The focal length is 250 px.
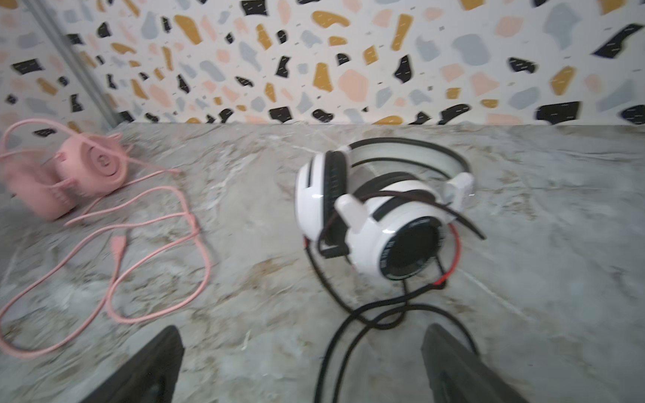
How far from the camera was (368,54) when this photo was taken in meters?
0.45

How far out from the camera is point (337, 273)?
281 mm

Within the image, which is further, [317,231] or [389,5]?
[389,5]

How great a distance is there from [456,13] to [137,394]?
1.682ft

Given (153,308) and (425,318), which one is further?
(153,308)

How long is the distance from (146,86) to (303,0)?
0.46m

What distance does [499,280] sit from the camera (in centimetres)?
26.0

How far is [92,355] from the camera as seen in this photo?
0.800ft

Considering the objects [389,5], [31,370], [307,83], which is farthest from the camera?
[307,83]

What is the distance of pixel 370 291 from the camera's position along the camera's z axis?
0.865ft

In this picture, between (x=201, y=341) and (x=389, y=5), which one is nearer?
(x=201, y=341)

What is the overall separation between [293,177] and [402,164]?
6.75 inches

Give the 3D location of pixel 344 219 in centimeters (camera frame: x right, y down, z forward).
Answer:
(1.7, 1.4, 21.1)

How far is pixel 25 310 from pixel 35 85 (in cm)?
54.7

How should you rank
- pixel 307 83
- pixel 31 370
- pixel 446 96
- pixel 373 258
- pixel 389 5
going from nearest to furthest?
pixel 373 258
pixel 31 370
pixel 389 5
pixel 446 96
pixel 307 83

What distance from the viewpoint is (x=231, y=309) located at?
0.26 m

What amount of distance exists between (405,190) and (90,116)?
859 mm

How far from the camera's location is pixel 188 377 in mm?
223

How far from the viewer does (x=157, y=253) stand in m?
0.29

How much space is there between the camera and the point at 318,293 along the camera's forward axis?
0.875 ft

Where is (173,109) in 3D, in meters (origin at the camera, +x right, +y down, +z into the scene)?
(-0.397, -0.229, 0.634)

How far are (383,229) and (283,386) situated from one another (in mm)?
149

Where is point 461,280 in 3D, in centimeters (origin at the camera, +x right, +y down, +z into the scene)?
(13.7, 7.3, 26.3)
